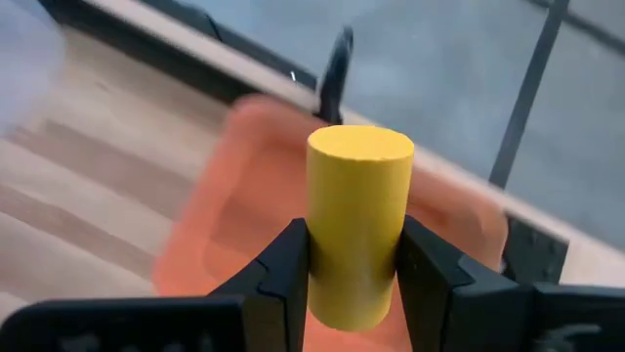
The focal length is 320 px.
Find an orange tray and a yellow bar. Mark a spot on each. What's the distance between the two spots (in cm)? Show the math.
Orange tray: pixel (248, 198), depth ≈ 24.8 cm
Yellow bar: pixel (358, 157), depth ≈ 7.9 cm
Gap across the image ≈ 6.8 cm
Depth gap = 24.8 - 7.9 = 16.9 cm
Distance = sqrt(gap across the image^2 + depth gap^2) = sqrt(6.8^2 + 16.9^2) = 18.2 cm
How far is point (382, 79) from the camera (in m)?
1.277
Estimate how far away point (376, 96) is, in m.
1.256
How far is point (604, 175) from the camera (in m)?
1.383
